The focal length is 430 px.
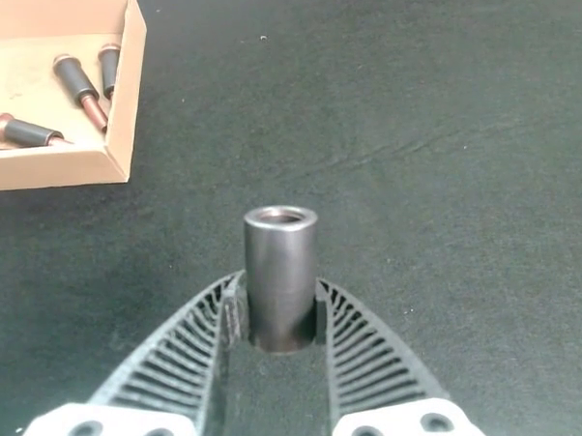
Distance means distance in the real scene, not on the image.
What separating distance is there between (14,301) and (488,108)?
355 millimetres

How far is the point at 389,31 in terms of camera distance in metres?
0.372

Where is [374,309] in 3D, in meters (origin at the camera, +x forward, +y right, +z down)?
(0.266, 0.051, 0.056)

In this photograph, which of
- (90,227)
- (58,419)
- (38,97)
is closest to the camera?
(58,419)

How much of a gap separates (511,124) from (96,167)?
0.298 m

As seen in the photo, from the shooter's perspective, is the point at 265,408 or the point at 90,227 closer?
the point at 265,408

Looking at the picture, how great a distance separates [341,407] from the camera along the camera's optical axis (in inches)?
3.26

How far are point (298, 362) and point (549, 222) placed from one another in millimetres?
190

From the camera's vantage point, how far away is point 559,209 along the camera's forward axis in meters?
0.292

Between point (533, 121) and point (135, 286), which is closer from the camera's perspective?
point (135, 286)

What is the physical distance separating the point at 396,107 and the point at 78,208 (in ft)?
0.794

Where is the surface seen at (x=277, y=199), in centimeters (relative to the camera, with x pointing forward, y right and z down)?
(30.2, -0.9, -1.3)

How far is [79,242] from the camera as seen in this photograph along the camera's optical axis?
0.959 feet

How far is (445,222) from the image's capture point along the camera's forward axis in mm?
290

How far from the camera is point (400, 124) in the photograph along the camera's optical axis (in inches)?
12.93

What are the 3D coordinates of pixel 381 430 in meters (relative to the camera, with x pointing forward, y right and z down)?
(0.073, 0.015, 0.036)

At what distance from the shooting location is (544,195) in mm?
297

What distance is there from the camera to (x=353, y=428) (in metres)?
0.074

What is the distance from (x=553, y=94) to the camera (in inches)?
13.28

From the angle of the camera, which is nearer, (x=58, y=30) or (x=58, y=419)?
(x=58, y=419)

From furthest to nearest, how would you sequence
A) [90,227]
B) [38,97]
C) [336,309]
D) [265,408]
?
[38,97]
[90,227]
[265,408]
[336,309]

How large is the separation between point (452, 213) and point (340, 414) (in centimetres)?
23.8
